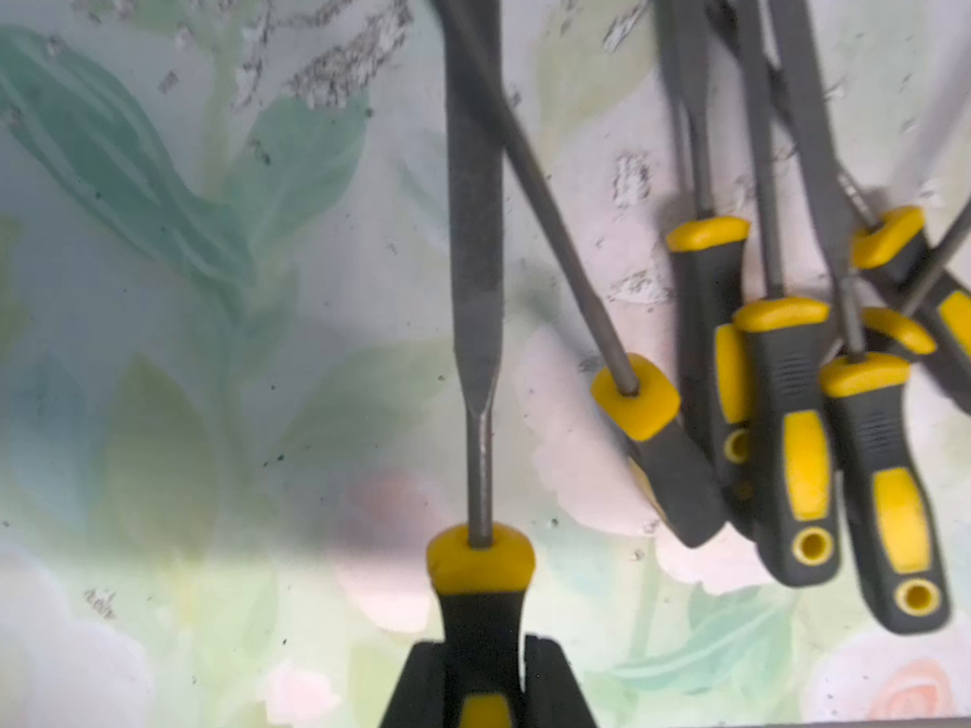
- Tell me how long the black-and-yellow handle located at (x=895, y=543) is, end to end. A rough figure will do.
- 0.06 meters
